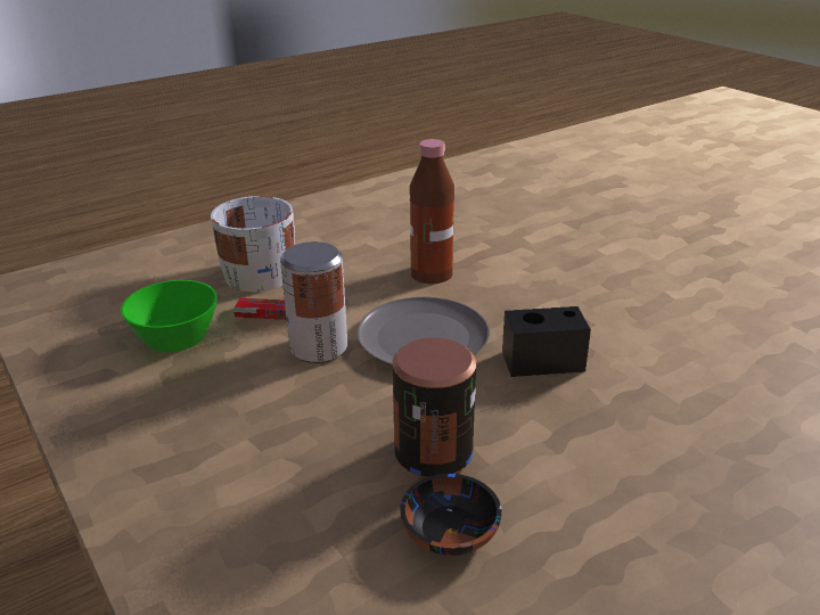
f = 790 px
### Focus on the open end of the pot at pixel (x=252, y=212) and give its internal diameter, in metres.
0.098 m

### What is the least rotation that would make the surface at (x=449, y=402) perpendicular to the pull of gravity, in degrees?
90°

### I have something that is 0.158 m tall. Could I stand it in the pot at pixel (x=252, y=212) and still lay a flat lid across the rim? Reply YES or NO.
NO

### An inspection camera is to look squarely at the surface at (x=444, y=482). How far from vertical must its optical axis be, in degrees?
72°

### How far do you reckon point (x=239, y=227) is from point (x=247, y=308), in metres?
0.157 m

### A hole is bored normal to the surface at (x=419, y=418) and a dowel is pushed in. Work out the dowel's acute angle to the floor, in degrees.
0°

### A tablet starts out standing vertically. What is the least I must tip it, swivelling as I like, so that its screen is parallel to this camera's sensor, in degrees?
31°

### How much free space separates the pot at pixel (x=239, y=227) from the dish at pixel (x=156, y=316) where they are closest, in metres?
0.062 m

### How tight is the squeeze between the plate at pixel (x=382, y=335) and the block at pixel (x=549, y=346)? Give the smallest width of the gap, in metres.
0.017 m

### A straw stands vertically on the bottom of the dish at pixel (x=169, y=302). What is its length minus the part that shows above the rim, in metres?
0.038 m

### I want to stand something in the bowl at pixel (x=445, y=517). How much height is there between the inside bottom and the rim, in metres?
0.021 m

